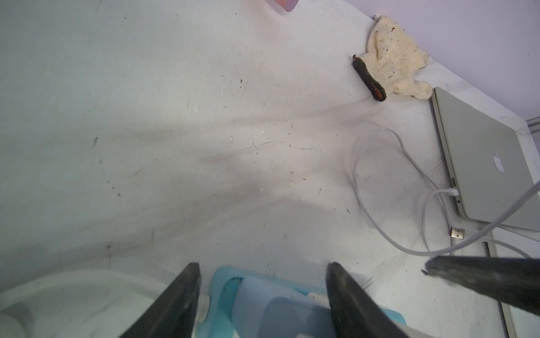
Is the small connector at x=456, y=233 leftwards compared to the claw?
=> no
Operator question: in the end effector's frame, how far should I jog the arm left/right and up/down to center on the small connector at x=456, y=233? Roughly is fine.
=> You'd move 0.27 m right and 0.11 m down.
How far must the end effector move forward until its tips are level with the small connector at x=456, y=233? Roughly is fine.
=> It's 0.14 m.
